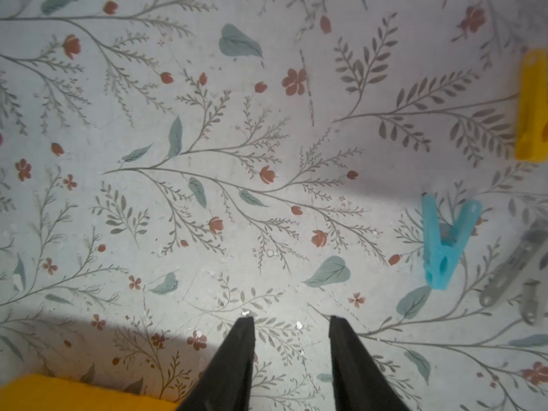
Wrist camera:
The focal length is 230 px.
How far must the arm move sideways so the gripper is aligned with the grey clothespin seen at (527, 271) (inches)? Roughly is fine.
Right: 6 in
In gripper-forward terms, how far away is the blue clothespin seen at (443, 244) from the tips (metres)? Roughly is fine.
~0.06 m
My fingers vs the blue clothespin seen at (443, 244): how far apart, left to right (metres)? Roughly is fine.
Right: 0.10 m
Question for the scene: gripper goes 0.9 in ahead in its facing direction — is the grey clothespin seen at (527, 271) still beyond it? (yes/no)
Yes
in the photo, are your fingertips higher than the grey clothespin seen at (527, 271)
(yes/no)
No
